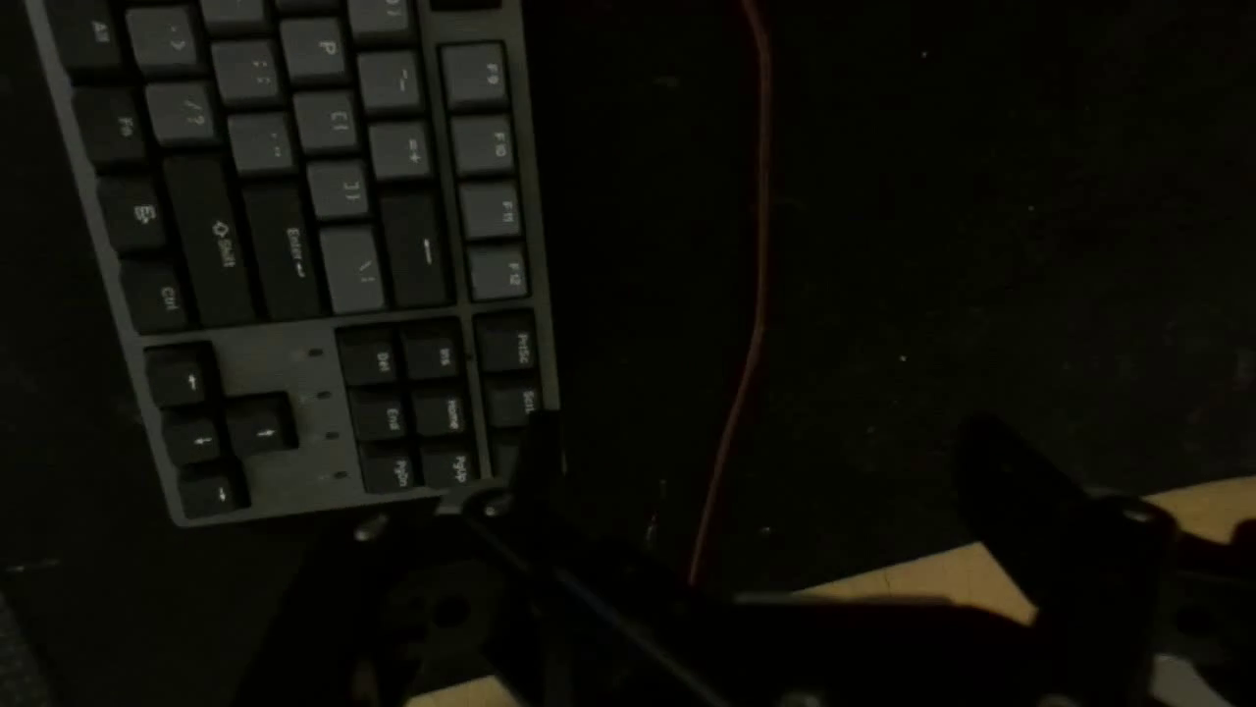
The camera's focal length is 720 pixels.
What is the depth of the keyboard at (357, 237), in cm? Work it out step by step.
Real size ≈ 12.8 cm
Edge pixels: (99, 264), (540, 219)
Apparent size = sqrt((540 - 99)^2 + (264 - 219)^2) = 443 px
Depth = focal length * real size / apparent size = 720 * 12.8 / 443 = 20.8 cm
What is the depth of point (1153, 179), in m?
0.30
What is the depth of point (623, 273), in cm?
26.0
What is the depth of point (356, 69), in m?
0.20
